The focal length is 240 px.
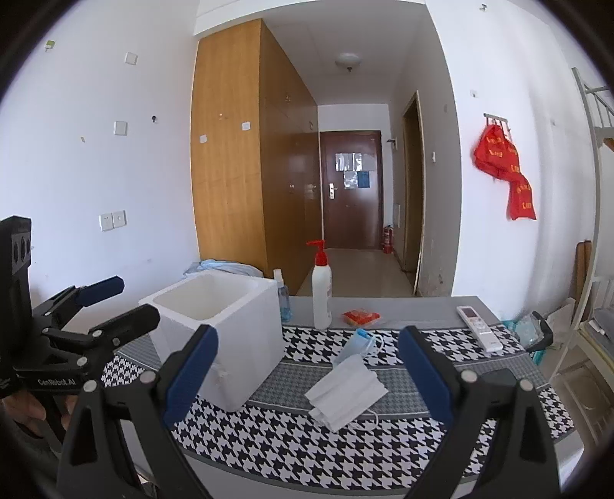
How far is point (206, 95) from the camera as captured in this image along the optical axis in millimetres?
1337

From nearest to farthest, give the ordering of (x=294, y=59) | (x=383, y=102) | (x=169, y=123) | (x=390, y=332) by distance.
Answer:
(x=390, y=332) → (x=169, y=123) → (x=294, y=59) → (x=383, y=102)

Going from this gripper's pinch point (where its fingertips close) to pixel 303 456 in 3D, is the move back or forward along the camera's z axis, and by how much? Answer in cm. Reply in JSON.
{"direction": "forward", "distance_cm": 9.5}

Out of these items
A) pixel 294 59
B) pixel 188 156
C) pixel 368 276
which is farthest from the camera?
pixel 368 276

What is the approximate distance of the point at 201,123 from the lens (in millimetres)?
1414

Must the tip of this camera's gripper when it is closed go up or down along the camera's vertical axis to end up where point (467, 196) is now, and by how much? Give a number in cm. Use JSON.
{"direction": "up", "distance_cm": 42.2}

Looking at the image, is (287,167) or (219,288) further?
(287,167)

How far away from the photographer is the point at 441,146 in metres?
1.34

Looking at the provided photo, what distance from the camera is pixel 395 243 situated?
137.87 inches

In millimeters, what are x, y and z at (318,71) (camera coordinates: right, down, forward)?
(134, -2293, 2152)

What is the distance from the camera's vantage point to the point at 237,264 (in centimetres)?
163.7

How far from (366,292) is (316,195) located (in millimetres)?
1766

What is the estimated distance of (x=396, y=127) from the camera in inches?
112.59

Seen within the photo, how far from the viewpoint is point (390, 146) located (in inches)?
133.26

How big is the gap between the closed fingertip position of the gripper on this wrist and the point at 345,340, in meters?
0.38

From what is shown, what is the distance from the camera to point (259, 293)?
34.2 cm

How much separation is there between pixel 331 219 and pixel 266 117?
262.6 cm

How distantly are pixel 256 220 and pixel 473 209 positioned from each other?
141.8cm

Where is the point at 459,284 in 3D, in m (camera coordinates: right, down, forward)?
(0.986, 0.151, 1.294)

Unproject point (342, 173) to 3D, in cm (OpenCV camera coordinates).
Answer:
(59.2, -146.2, 369.6)

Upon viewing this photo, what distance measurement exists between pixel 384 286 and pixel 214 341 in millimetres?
2604

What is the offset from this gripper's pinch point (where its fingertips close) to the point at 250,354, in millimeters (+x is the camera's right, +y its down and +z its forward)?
(-86, 103, 198)

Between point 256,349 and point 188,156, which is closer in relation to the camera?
point 256,349

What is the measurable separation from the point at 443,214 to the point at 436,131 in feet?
2.14

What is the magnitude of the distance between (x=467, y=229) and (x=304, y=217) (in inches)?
72.60

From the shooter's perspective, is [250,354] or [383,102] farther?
[383,102]

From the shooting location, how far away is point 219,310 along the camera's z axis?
0.45 meters
